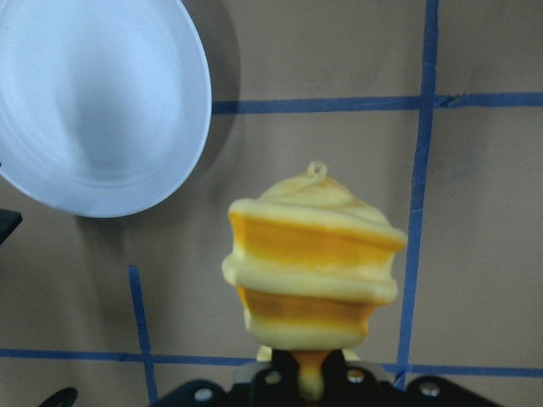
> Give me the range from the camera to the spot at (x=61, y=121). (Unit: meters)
About 0.321 m
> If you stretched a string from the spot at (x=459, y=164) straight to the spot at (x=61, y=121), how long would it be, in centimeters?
About 31.9 cm
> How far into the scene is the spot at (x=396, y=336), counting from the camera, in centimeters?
About 35.7 cm
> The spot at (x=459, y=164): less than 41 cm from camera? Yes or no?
Yes
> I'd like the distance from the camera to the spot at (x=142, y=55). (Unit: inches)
About 11.8 in
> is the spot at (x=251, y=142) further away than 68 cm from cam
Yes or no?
No
